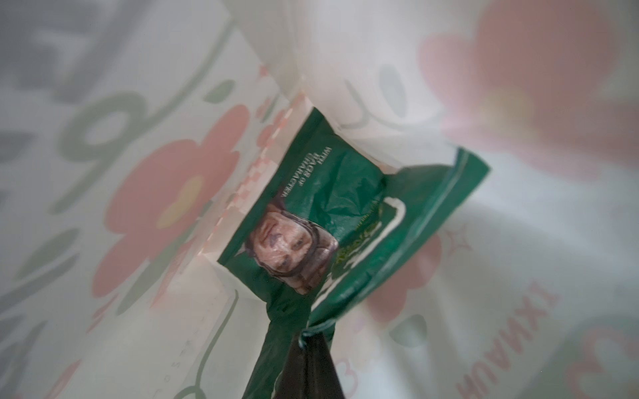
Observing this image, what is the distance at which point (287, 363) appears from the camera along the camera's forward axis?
0.07 meters

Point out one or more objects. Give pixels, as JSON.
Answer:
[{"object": "green crisp bag", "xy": [312, 206]}]
